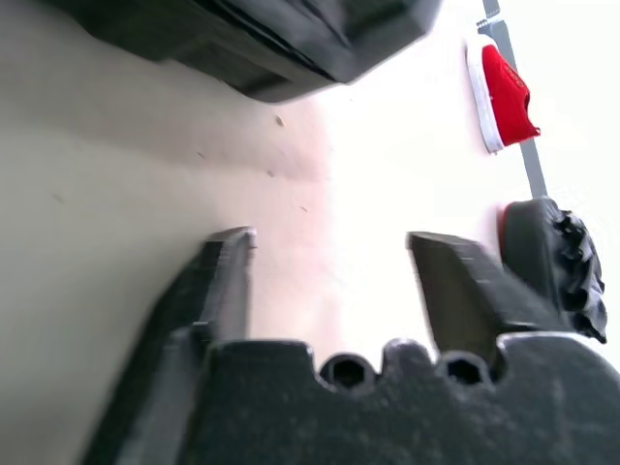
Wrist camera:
(1) So which is further, the spot at x=296, y=183 or the spot at x=467, y=263?
Solution: the spot at x=296, y=183
(2) Estimate the real-world distance between the spot at x=69, y=191 and the spot at x=326, y=117. [inches]
Solution: about 4 in
(3) How far away from the viewer does the spot at x=77, y=276 sit (inches)?
Solution: about 3 in
(4) Is the gap between the camera and the spot at x=285, y=244 smaller than 7.7 in?
Solution: yes
(5) Please compare the spot at x=108, y=190 and the spot at x=326, y=117 and say which is nearer to the camera.
Solution: the spot at x=108, y=190
(6) Is the spot at x=69, y=191 less than 2 in away from where the picture was taken?
Solution: no
(7) Find the real distance, not the image one, between the spot at x=296, y=183 and the spot at x=467, y=263. [inches]
Solution: about 3 in
